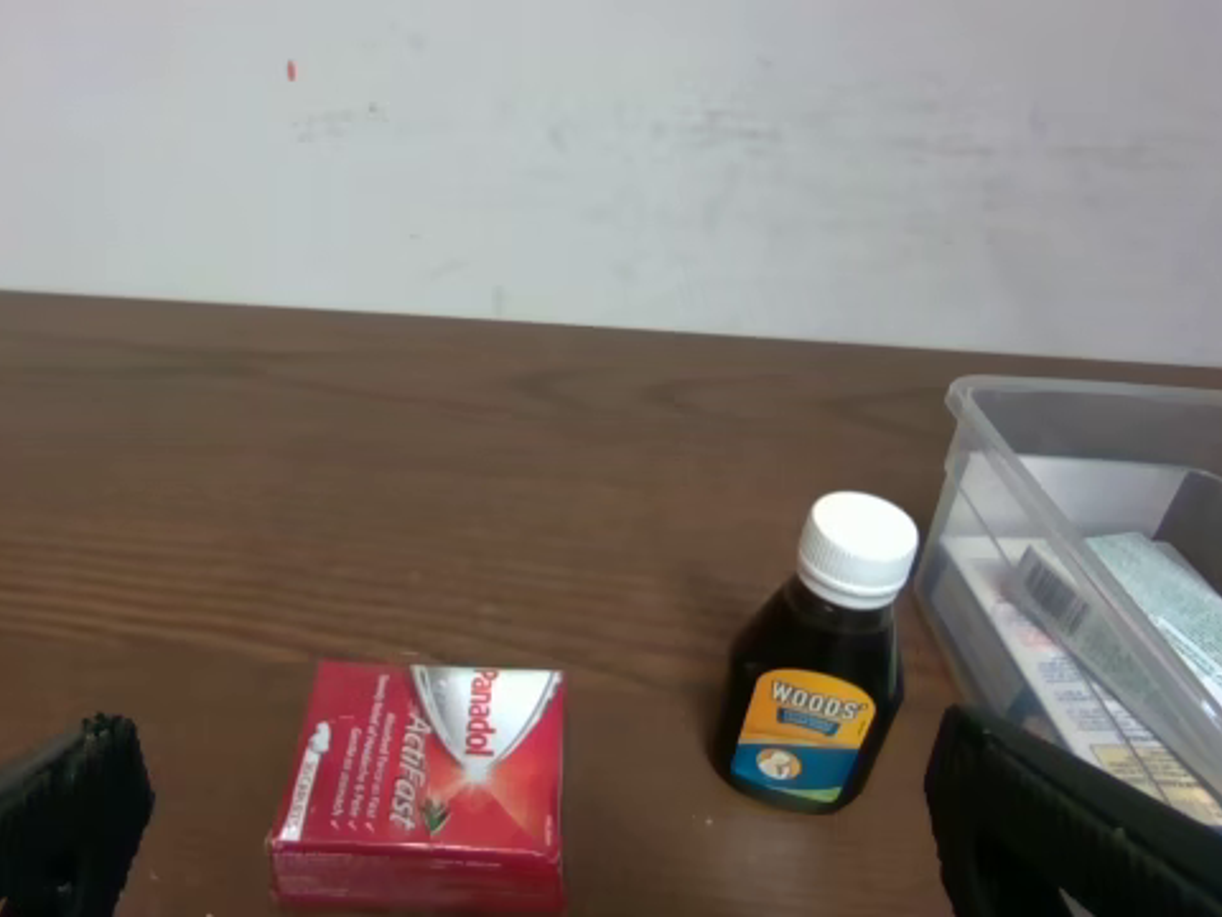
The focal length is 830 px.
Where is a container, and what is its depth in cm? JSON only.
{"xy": [1085, 459], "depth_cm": 34.7}
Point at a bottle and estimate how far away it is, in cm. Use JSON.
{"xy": [813, 666], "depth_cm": 24.5}
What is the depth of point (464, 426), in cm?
49.1
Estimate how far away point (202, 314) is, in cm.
61.5
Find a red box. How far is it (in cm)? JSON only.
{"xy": [418, 826], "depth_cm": 23.8}
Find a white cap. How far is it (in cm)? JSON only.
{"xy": [859, 538], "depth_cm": 22.9}
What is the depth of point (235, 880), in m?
0.255
